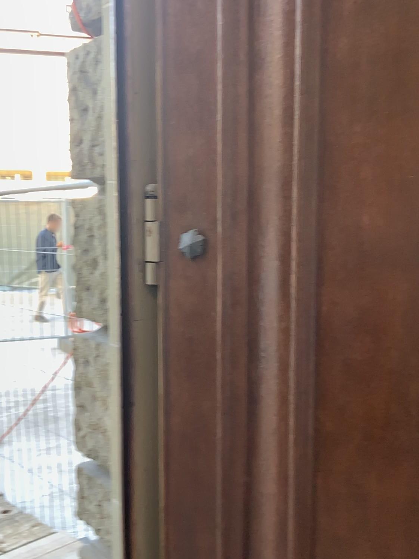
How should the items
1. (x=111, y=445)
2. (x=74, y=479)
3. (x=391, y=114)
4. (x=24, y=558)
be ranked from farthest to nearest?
(x=24, y=558)
(x=74, y=479)
(x=111, y=445)
(x=391, y=114)

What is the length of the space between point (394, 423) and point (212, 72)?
797 mm

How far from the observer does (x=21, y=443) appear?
468 cm

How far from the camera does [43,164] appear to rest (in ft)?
9.73

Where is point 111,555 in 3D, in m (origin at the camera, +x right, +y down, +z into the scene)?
(-0.29, 0.83, 1.80)

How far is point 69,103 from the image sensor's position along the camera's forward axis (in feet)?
6.74

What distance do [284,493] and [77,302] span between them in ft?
3.79

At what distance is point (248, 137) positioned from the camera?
124 cm

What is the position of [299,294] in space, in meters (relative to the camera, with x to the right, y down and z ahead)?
(0.18, 0.03, 1.20)

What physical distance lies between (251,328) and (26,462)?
3.57m

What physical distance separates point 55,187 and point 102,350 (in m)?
1.12

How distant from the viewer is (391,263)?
3.76 ft

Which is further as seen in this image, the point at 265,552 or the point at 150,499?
the point at 150,499

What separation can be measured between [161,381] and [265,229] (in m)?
0.42

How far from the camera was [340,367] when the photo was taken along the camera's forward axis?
1204 mm

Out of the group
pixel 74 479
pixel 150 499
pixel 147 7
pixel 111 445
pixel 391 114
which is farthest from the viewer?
pixel 74 479

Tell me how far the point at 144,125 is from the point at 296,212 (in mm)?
416

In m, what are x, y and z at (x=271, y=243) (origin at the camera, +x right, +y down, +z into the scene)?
(0.13, -0.07, 1.22)

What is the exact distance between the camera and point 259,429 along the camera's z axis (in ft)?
4.23

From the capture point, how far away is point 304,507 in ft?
4.12

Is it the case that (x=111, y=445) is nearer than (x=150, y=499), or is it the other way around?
(x=150, y=499)

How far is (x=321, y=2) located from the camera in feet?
3.72

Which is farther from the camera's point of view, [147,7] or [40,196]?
[40,196]
